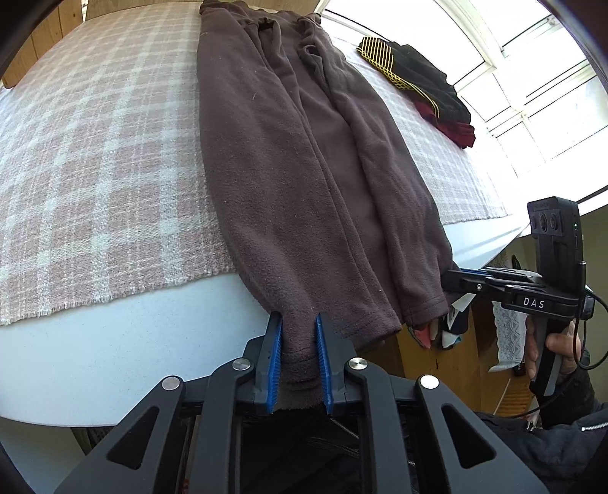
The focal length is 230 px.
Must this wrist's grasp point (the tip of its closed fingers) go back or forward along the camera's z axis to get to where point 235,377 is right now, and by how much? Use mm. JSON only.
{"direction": "back", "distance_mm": 62}

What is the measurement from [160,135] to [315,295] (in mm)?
157

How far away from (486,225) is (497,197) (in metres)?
0.277

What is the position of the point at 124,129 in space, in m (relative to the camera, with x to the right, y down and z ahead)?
(-0.135, -0.097, 0.120)

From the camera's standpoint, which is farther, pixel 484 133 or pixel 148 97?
pixel 484 133

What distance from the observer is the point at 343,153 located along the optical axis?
19.0 centimetres

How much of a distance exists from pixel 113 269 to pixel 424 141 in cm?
42.2

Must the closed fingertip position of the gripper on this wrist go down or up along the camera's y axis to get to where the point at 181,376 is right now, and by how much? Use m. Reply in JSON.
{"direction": "down", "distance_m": 0.031}

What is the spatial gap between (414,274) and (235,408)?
0.518 feet

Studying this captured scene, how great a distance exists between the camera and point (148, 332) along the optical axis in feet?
0.340

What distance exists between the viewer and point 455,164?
0.355m

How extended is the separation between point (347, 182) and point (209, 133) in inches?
4.43

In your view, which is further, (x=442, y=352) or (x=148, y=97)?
(x=442, y=352)

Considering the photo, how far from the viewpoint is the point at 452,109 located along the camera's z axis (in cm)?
36.1

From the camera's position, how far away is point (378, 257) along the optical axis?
0.174 meters

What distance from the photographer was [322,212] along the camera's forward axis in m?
0.144

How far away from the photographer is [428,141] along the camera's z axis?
12.62 inches

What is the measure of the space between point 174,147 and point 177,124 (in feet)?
0.082

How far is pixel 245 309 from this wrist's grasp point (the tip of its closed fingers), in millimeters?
33

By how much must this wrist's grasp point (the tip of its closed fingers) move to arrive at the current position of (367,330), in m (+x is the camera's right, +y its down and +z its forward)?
(0.040, 0.009, 0.001)

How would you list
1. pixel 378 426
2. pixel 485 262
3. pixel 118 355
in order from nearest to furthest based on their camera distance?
pixel 378 426 < pixel 118 355 < pixel 485 262

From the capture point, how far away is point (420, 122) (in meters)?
0.337

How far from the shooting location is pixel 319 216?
0.468 ft

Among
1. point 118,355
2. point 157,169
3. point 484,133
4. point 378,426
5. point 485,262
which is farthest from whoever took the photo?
point 484,133

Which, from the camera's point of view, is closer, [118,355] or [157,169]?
[118,355]

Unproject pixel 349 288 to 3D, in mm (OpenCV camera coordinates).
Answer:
(29, 19, 137)

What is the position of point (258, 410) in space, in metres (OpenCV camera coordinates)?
(-0.014, 0.049, 0.062)
